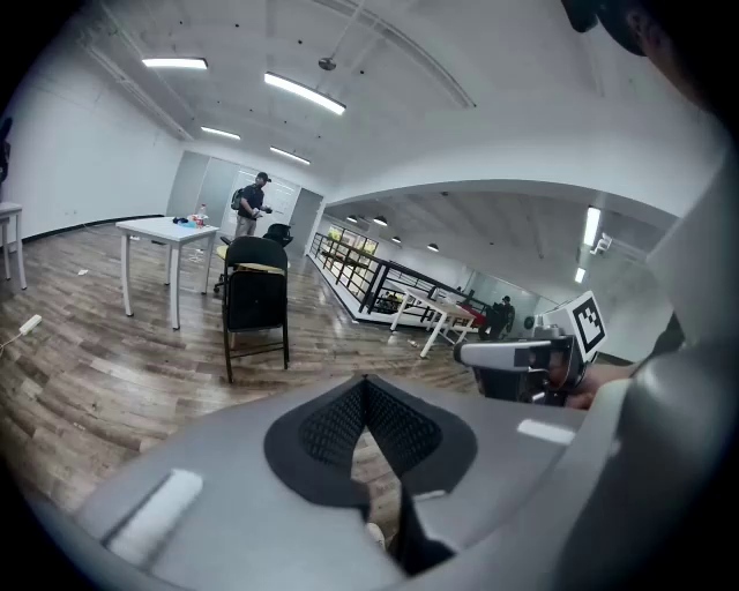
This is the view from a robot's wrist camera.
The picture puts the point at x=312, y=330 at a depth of 193 cm.
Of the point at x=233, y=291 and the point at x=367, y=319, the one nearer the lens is the point at x=233, y=291.
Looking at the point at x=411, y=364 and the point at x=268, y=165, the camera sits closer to the point at x=411, y=364.
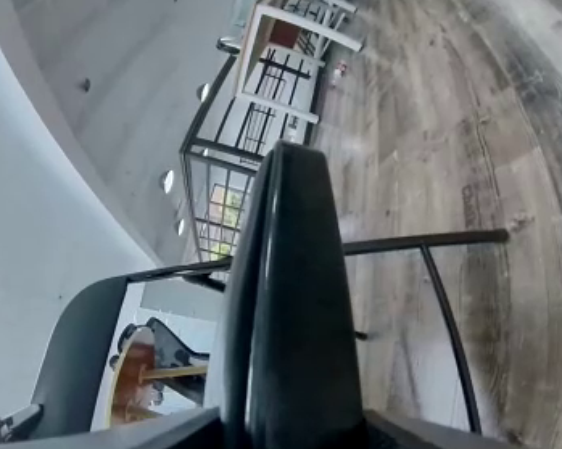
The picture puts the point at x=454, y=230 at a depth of 44 cm.
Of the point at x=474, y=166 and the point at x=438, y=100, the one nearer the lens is the point at x=474, y=166.
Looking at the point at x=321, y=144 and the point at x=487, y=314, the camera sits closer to the point at x=487, y=314.
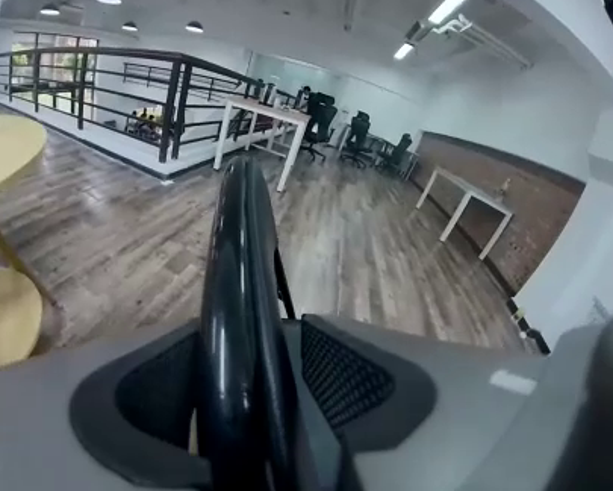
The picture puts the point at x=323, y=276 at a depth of 143 cm.
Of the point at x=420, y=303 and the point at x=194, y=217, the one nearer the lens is the point at x=194, y=217.
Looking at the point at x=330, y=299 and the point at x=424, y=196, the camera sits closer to the point at x=330, y=299.
